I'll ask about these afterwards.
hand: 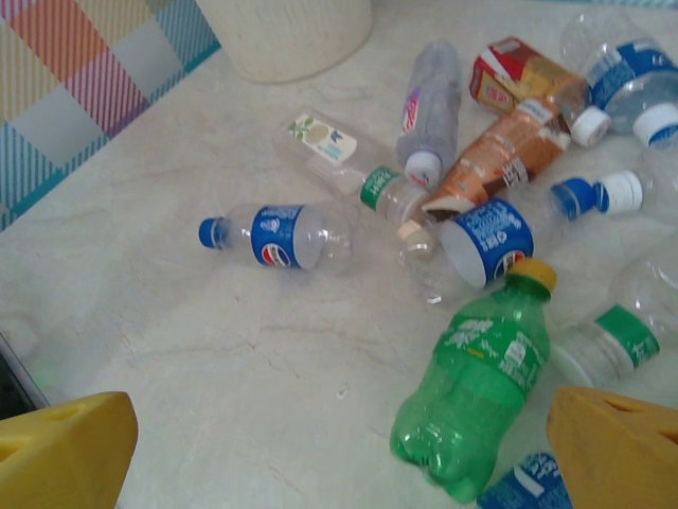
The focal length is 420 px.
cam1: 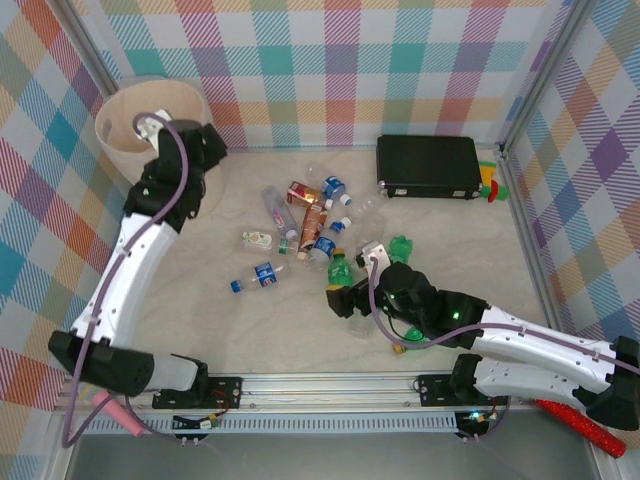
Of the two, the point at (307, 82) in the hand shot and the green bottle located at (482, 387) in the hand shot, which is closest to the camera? the green bottle located at (482, 387) in the hand shot
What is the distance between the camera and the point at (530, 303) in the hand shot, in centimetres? 27.1 centimeters
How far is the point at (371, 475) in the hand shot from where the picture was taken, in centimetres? 27.7 centimeters
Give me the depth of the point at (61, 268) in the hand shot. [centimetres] 47.5 centimeters
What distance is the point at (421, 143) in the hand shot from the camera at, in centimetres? 37.3 centimeters
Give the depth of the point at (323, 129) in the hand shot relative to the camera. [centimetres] 39.3 centimeters
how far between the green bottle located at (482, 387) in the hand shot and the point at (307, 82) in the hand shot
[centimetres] 46.0 centimeters
